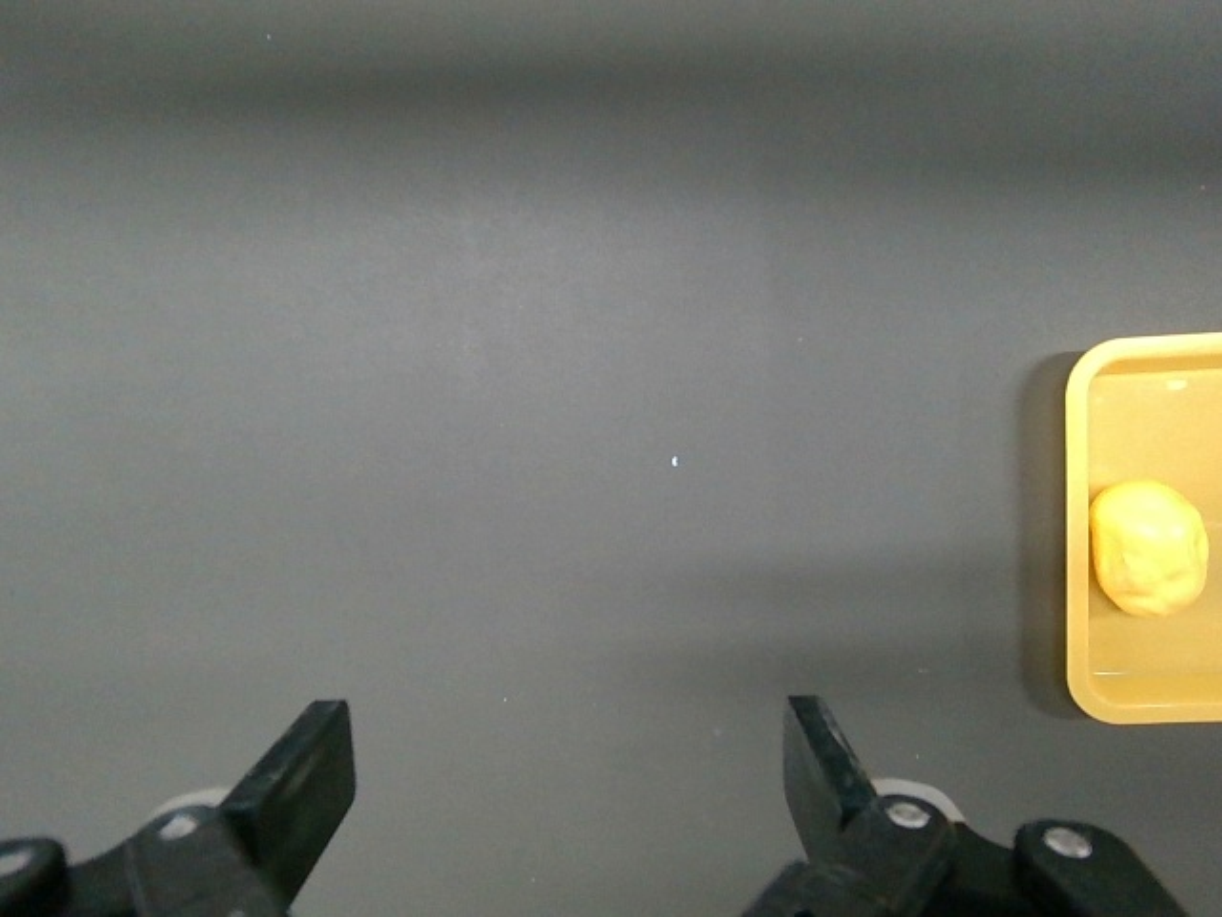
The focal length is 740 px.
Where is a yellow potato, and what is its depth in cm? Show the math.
Pixel: (1148, 533)
Edges: (1149, 480), (1149, 616)
Span in the image = 616 - 480 = 136 px
Physical span ~ 8.9 cm
Distance from the camera = focal length * physical span / span in the image = 740 * 8.9 / 136 = 48.4 cm
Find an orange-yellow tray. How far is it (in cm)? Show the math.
Pixel: (1142, 396)
Edges: (1143, 339), (1143, 721)
Span in the image = 721 - 339 = 382 px
Physical span ~ 26.2 cm
Distance from the camera = focal length * physical span / span in the image = 740 * 26.2 / 382 = 50.8 cm
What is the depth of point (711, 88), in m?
0.51
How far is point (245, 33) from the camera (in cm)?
52.4
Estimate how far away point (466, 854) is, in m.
0.56
